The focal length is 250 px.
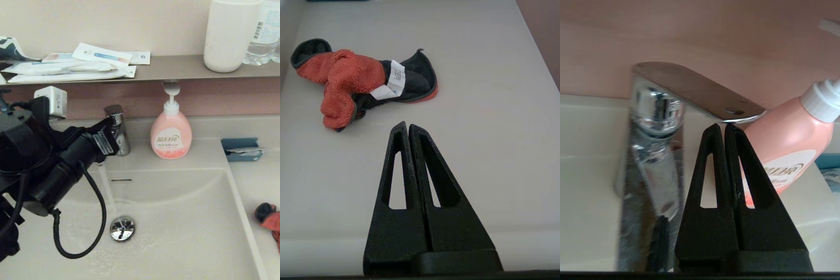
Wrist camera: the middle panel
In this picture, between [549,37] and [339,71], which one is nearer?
[339,71]

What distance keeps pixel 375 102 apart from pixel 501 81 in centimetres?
17.5

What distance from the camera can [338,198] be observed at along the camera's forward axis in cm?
25.7

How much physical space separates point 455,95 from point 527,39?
161 millimetres

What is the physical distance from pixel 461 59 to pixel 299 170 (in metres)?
0.263

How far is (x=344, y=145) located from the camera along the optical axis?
0.947ft

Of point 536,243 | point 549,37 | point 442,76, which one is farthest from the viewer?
point 549,37

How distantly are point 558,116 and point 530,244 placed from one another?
16.9 centimetres

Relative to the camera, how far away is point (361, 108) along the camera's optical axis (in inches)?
11.61

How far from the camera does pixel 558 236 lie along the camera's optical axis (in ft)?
0.852

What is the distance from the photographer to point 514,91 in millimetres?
348

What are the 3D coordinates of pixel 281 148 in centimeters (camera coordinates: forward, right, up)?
(28.0, -16.4, -1.0)

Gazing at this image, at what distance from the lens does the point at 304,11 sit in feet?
1.283

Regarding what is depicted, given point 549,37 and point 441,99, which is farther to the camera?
point 549,37

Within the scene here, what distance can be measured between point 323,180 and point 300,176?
2.6cm

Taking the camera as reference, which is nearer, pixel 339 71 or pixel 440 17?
pixel 339 71

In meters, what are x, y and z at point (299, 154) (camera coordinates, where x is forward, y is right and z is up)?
(0.278, -0.141, -0.017)

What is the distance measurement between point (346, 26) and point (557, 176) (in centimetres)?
35.3

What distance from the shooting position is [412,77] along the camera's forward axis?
1.041 feet

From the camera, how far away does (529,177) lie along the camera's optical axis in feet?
0.950

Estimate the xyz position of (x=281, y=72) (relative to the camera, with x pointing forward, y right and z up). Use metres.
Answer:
(0.318, -0.186, 0.092)

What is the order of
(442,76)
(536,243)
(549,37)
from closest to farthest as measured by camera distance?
(536,243) → (442,76) → (549,37)

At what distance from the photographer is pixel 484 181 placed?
0.282 meters
